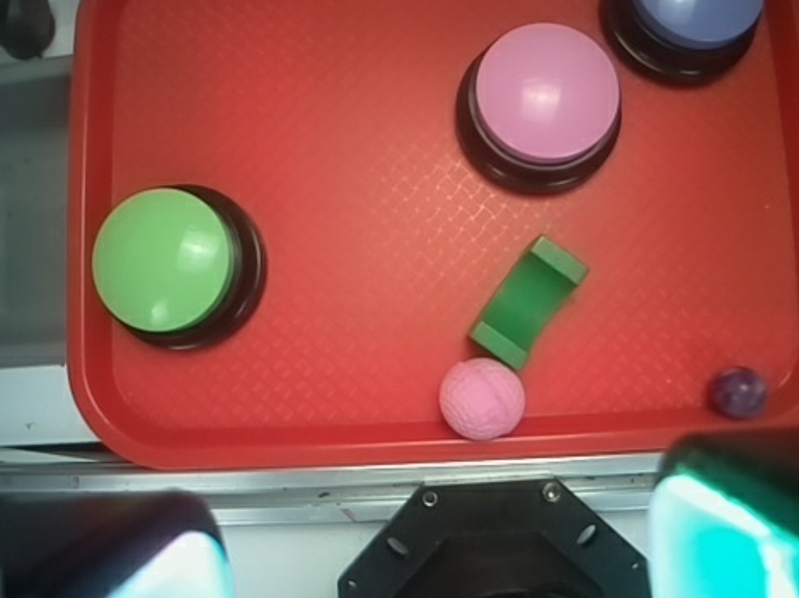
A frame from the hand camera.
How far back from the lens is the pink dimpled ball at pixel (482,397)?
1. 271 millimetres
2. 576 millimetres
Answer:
1.
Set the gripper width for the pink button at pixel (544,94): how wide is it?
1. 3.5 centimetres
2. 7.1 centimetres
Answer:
2.
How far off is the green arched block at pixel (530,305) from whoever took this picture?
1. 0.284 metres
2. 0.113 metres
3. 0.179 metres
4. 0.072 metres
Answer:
1.
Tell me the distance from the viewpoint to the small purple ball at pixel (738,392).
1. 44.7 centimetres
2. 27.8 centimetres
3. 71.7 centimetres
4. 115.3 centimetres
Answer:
2.
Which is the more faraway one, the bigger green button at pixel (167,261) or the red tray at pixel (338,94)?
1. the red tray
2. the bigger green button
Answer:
1.
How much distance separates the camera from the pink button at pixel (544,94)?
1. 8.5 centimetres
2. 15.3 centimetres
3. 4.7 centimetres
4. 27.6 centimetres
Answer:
4.
